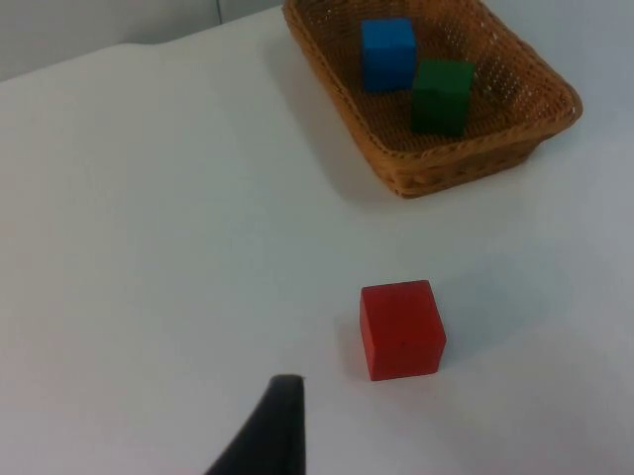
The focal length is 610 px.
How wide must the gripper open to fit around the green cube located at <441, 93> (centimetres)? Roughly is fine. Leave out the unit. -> 5
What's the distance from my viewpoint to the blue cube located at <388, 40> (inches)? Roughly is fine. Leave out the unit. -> 24
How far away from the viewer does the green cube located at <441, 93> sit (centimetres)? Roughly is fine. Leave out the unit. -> 55
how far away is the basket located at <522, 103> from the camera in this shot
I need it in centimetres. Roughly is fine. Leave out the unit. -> 58
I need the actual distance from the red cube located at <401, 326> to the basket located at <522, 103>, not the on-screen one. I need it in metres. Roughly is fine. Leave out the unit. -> 0.29
